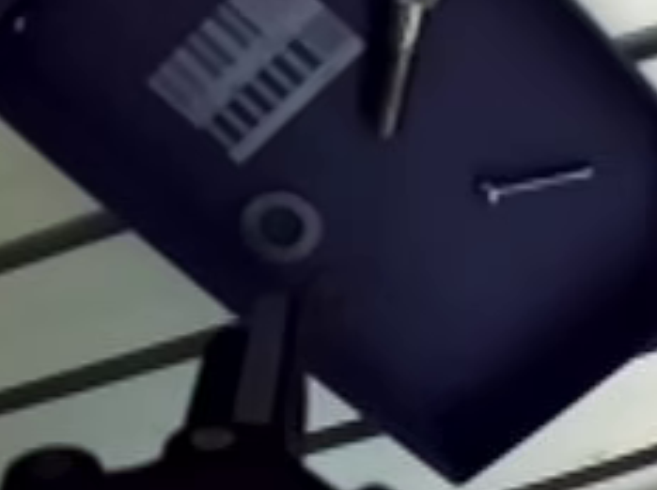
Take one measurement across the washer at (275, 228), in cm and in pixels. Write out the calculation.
Actual size ≈ 2.4 cm
Endpoints: (241, 228), (322, 228)
Size in pixels = 322 − 241 = 81 px
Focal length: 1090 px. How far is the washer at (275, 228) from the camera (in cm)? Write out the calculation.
Depth = focal length × actual size / size in pixels = 1090 × 2.4 / 81 = 32.3 cm
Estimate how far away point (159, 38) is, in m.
0.287
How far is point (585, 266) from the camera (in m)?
0.324
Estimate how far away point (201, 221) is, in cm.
30.7
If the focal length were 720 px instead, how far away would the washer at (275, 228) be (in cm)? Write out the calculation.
Depth = focal length × actual size / size in pixels = 720 × 2.4 / 81 = 21.3 cm
